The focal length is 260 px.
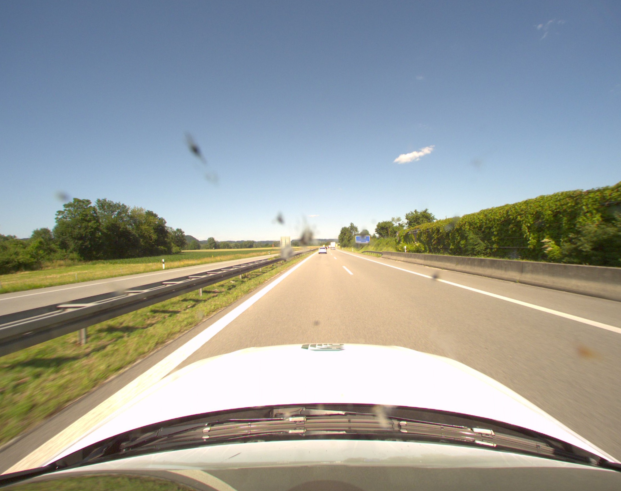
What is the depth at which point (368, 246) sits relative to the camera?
67.8 m

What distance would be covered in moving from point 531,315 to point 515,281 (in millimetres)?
6234

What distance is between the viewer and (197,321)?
5443 mm

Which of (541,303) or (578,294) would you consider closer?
(541,303)

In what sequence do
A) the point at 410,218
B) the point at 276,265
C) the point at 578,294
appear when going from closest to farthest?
1. the point at 578,294
2. the point at 276,265
3. the point at 410,218

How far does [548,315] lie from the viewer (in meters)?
5.34

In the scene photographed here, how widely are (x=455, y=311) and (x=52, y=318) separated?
700 centimetres

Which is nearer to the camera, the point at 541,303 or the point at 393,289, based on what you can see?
the point at 541,303

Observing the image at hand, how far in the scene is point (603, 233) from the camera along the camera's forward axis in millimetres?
8068

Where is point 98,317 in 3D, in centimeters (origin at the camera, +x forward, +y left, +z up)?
(410, 323, -108)

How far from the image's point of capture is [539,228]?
1127 centimetres

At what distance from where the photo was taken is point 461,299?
705 centimetres

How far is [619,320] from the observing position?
16.1ft

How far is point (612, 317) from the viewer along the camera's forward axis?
5.08m

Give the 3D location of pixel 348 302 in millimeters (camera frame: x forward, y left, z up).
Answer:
(6974, -1060, -1516)

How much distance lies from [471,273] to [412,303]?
8.99 m

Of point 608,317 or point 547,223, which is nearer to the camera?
point 608,317

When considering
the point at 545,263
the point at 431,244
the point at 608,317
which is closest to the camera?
the point at 608,317

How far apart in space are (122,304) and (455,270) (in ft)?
52.5

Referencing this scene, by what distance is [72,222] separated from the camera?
64397 mm

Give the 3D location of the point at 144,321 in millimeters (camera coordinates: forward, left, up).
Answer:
(5276, 3267, -1479)

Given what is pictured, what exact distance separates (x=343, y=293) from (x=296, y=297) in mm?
1584

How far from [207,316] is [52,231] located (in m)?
77.5
